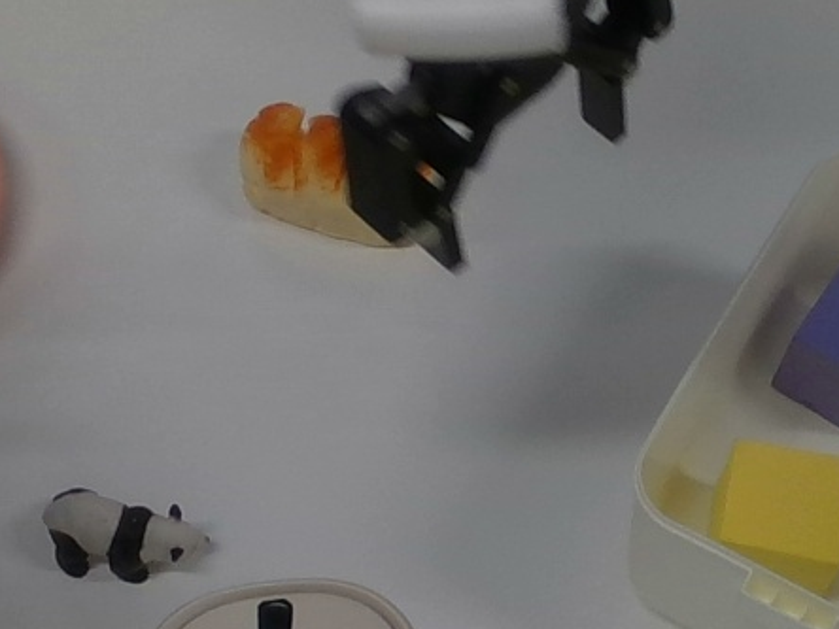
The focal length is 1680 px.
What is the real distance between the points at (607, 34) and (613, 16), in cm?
0.8
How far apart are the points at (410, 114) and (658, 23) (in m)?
0.123
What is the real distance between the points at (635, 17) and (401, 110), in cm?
12.3
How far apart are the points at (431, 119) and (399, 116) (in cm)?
4.2
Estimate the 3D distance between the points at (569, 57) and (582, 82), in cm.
7.0
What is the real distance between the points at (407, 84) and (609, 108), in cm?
12.0
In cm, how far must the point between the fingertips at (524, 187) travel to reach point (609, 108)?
4.8
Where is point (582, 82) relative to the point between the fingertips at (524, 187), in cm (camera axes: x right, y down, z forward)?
2.4, -4.3, -0.7
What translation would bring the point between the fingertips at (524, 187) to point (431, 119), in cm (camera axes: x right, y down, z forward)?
-3.8, -1.5, -5.8
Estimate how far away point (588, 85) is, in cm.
69.8
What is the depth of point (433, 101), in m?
0.609
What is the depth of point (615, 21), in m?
0.674
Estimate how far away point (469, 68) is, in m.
0.608
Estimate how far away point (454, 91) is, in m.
0.611
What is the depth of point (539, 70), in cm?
63.7
